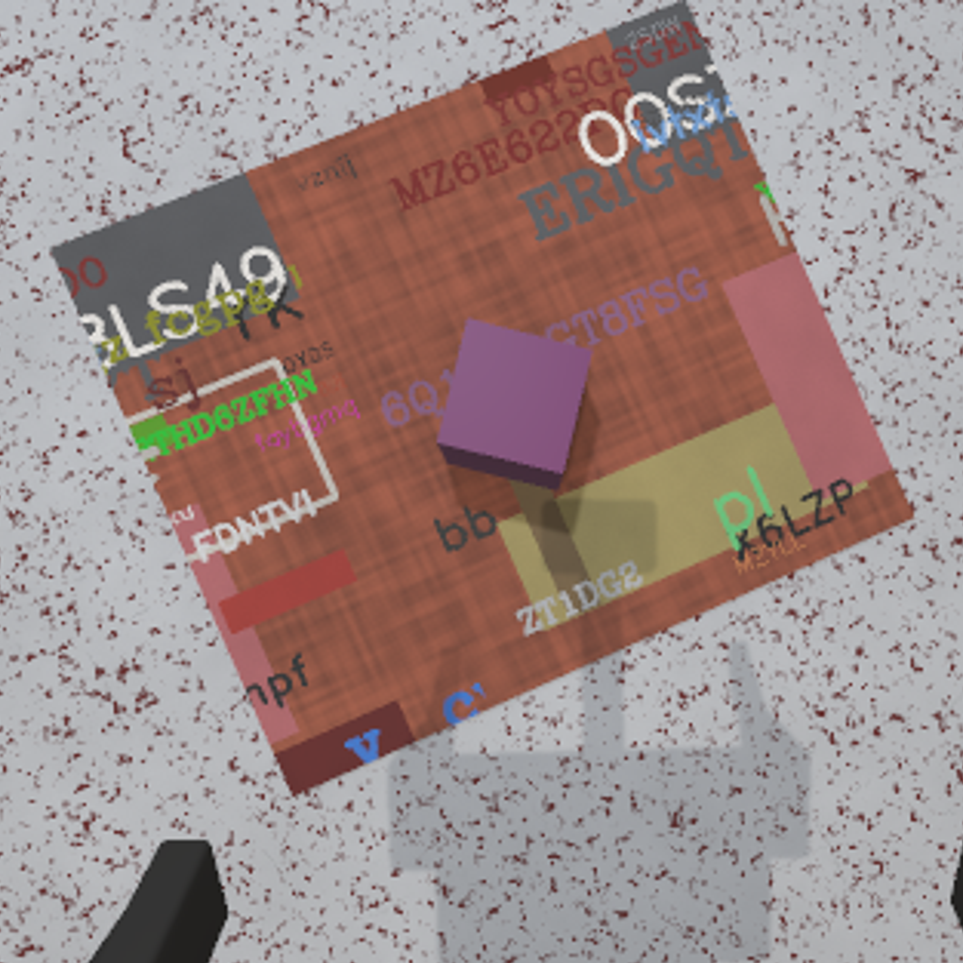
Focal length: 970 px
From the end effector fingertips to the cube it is 280 mm.
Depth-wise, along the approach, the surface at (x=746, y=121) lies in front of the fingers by 403 mm.
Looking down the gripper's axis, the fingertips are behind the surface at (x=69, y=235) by 356 mm.
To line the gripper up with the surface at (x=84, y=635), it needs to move 218 mm to the left.
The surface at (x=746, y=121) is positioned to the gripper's right.
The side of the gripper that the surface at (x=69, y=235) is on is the left.
